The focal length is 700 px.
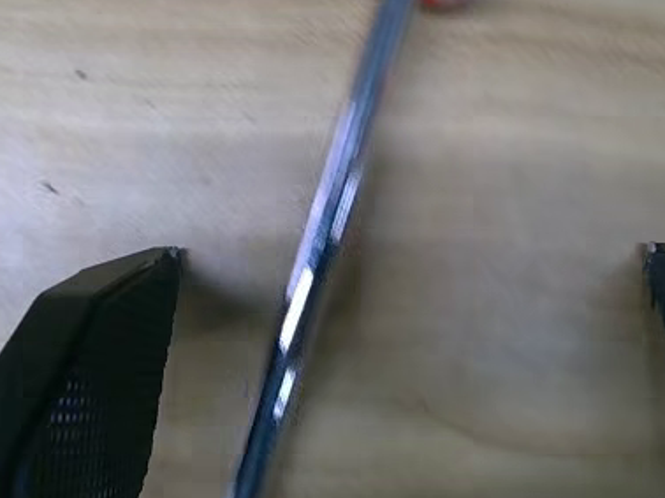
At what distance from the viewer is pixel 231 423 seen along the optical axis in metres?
0.102

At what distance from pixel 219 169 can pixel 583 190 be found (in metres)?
0.054

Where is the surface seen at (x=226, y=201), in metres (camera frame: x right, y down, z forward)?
(-0.016, -0.007, 0.104)

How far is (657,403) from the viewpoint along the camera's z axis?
100 mm

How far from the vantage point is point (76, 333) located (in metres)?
0.072

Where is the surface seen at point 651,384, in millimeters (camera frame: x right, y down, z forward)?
(46, 20, 100)

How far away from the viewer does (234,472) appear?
0.100 m

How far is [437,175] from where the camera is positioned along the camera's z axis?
0.334 ft

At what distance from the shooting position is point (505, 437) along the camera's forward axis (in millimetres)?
101

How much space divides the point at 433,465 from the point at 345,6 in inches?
2.73

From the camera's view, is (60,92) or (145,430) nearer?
(145,430)

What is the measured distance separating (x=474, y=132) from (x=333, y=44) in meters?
0.025

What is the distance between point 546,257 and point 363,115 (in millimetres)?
34

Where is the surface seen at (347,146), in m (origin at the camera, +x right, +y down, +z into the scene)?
(0.002, -0.015, 0.099)

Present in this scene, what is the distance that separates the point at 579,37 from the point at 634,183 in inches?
0.93

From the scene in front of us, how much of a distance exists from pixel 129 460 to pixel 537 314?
5.8 centimetres

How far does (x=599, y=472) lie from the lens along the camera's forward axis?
9.9cm

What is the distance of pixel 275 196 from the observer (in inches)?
4.08

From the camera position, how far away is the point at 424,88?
0.336 feet

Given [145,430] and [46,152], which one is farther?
[46,152]
